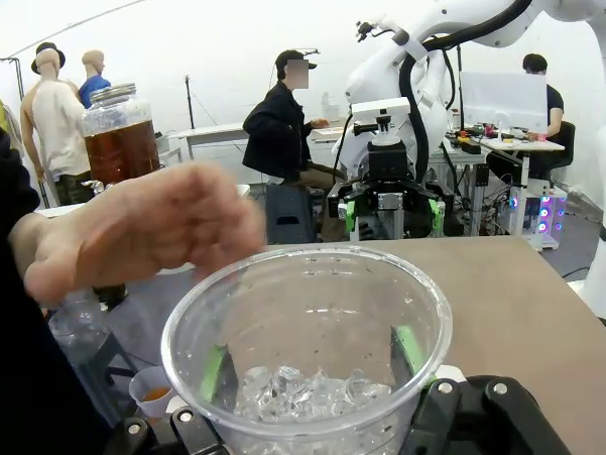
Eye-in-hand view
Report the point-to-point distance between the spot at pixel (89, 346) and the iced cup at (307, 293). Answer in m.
My estimate is 1.35 m.

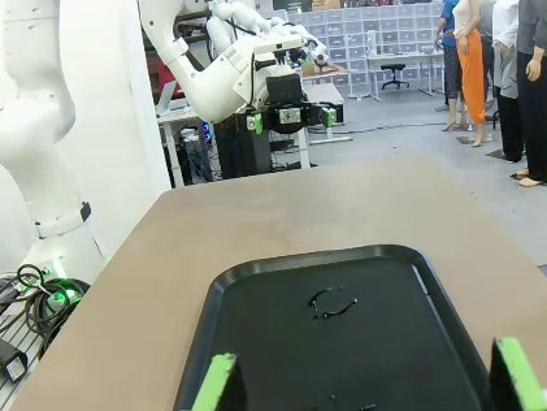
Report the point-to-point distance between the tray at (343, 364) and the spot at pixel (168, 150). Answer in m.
My estimate is 2.91 m.

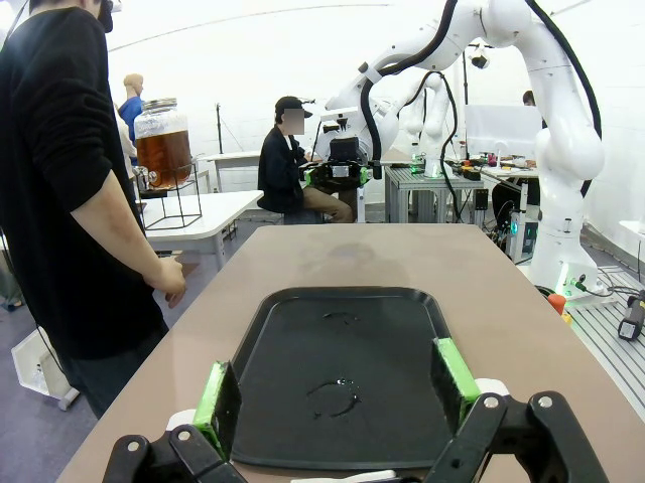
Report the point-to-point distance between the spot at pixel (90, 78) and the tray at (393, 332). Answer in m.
My estimate is 0.55 m.

